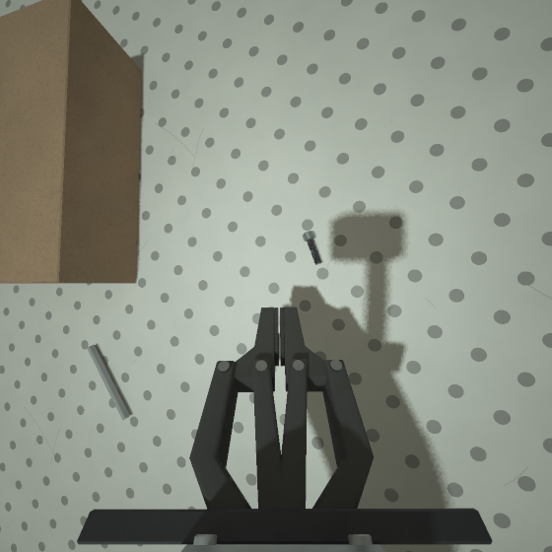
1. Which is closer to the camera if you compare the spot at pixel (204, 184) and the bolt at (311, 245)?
bolt at (311, 245)
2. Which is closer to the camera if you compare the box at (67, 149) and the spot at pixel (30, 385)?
box at (67, 149)
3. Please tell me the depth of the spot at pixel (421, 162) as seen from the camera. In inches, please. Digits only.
6.4
